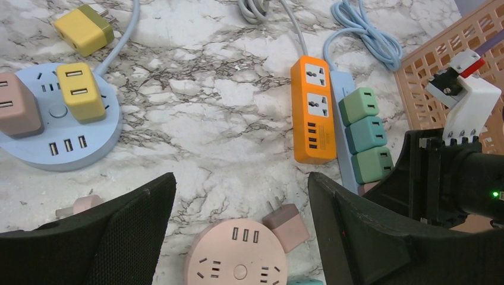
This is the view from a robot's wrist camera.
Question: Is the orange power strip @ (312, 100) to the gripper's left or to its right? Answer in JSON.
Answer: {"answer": "right"}

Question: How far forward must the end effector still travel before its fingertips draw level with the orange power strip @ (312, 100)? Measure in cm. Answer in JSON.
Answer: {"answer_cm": 19.9}

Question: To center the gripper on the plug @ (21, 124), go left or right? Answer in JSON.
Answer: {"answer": "left"}

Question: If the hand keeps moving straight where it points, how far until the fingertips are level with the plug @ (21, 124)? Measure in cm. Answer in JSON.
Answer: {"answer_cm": 7.0}

